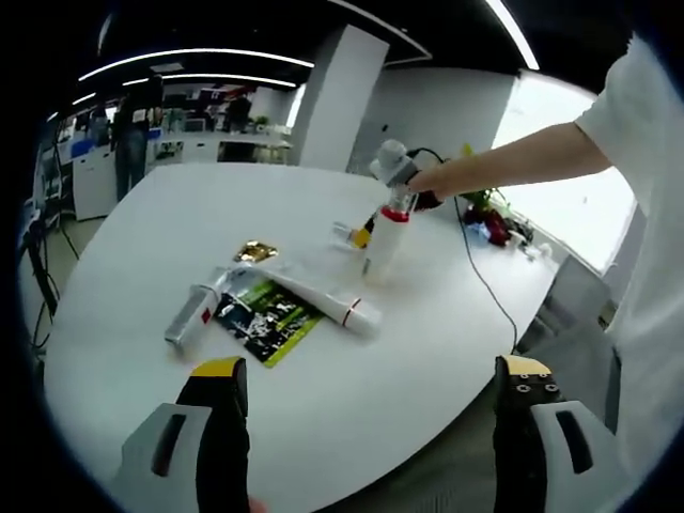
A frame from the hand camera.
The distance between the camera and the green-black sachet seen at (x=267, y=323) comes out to 24.1 cm.
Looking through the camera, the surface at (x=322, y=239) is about 46.0 cm away.
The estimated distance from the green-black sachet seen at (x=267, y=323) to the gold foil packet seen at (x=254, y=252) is 15.6 cm.
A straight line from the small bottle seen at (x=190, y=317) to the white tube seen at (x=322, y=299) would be 16.2 cm long.
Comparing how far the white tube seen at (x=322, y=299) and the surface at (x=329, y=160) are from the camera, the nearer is the white tube seen at (x=322, y=299).
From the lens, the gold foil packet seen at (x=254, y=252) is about 34.9 cm away.
